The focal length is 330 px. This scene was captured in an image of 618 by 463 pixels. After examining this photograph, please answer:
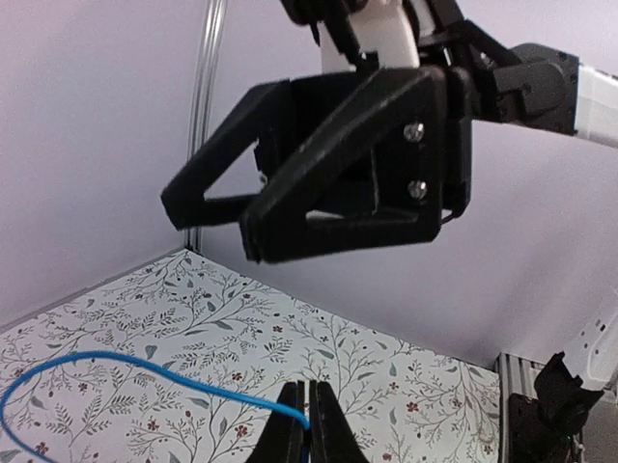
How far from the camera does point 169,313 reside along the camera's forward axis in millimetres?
508

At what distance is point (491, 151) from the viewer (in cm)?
45.9

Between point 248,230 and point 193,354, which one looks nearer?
point 248,230

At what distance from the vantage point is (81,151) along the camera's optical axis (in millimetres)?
455

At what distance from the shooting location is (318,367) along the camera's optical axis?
1.507 ft

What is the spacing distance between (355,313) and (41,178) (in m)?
0.62

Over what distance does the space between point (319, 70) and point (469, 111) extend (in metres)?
0.49

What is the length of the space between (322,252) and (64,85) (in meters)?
0.53

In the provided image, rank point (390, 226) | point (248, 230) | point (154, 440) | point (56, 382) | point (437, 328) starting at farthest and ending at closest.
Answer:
point (437, 328)
point (56, 382)
point (154, 440)
point (390, 226)
point (248, 230)

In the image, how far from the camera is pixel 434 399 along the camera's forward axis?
415 millimetres

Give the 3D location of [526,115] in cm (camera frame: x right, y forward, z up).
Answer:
(13.5, 16.3, 6.8)

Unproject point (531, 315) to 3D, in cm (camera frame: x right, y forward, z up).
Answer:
(41.1, 48.9, -16.2)

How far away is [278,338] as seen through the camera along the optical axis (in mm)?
508

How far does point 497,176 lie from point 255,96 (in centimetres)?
46.7

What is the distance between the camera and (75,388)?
1.047 feet

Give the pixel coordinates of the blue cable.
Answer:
(149, 366)

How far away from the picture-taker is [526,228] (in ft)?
1.51

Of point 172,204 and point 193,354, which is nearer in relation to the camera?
point 172,204
